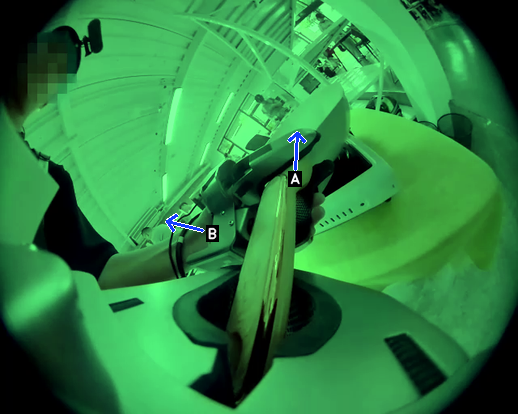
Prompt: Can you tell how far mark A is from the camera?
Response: 11.4 cm

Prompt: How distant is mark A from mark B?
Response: 526.8 cm

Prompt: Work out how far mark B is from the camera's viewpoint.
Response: 401.9 cm

